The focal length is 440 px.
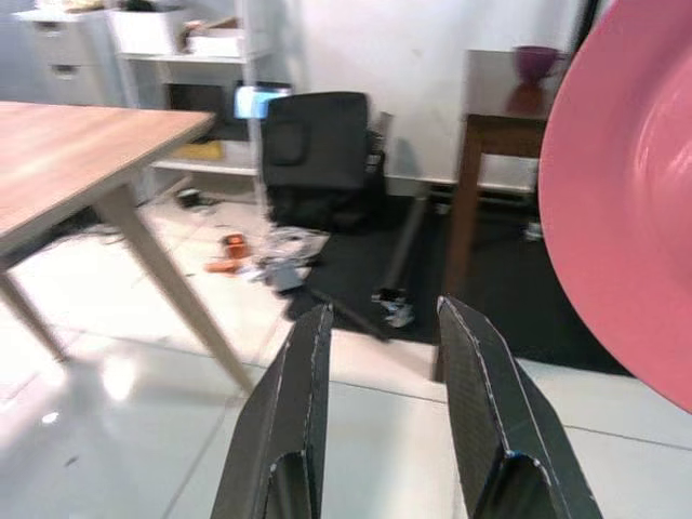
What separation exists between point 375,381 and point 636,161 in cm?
85.2

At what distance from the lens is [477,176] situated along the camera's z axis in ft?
2.445

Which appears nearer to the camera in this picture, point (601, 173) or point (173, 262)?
point (601, 173)

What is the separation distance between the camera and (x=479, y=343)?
85 mm

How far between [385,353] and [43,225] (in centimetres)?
76.2

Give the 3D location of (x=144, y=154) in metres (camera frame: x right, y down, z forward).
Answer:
(-0.262, -0.133, 0.559)

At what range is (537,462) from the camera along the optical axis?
0.065 metres

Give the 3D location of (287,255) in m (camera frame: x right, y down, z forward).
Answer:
(-0.195, -0.008, 1.376)

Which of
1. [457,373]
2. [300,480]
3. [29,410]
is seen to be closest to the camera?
[300,480]

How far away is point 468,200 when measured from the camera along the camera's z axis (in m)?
0.768

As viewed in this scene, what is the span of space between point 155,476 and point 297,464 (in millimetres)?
926

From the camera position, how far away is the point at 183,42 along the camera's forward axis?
1438 millimetres

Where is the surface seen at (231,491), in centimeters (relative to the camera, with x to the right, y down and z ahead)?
(-1.7, 3.5, 6.4)

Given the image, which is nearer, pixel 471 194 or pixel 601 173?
pixel 601 173

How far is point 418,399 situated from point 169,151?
2.238 ft

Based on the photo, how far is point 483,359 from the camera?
3.20 inches

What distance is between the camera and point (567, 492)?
62mm

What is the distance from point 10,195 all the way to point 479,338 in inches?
21.95

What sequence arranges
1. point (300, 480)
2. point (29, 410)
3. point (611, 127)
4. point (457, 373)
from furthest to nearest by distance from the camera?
point (29, 410) → point (611, 127) → point (457, 373) → point (300, 480)

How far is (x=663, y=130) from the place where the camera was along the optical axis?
0.588ft

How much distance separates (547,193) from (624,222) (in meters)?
0.033

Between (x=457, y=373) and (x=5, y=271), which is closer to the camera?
(x=457, y=373)

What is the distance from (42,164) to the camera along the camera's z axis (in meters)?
0.543
